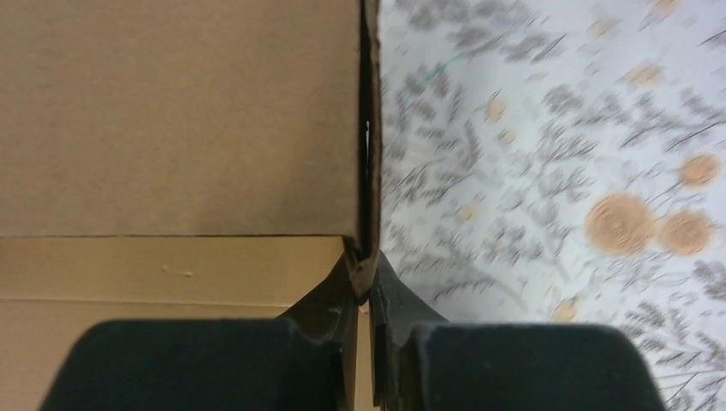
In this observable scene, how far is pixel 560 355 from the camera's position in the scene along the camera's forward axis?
0.03 meters

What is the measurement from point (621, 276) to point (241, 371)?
0.27 meters

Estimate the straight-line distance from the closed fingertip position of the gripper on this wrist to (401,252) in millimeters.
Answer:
101

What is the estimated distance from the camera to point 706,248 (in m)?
0.23

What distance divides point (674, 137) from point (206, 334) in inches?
11.19

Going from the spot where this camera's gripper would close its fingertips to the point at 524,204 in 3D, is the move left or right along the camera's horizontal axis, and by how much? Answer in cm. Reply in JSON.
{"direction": "right", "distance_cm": 10.2}

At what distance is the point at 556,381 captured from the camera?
0.099 feet

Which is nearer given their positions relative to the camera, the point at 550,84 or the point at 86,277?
the point at 86,277

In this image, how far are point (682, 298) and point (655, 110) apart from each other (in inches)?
4.76

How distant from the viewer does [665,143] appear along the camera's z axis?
225 mm

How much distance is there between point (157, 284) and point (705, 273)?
1.094 feet

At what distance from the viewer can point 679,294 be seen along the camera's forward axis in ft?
0.77

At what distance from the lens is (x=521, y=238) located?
240 mm

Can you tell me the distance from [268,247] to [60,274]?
0.11 meters

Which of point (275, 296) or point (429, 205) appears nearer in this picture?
point (275, 296)

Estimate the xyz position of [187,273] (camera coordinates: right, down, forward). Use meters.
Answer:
(-0.103, 0.037, 0.213)

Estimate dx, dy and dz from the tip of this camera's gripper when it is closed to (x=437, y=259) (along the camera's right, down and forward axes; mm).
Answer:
(48, 14, 97)

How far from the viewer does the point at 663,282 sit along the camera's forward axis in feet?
0.77

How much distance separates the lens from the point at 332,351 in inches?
1.71

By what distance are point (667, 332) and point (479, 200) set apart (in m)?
0.15

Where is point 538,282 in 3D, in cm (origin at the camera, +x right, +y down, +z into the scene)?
(11.3, 4.8, 24.2)

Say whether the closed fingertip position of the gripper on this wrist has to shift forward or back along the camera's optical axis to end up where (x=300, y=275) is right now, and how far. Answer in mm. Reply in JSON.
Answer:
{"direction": "forward", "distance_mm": 69}

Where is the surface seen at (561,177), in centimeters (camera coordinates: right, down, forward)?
(12.3, -2.0, 23.3)

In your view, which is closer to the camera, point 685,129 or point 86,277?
point 86,277

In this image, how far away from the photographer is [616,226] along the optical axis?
233 mm
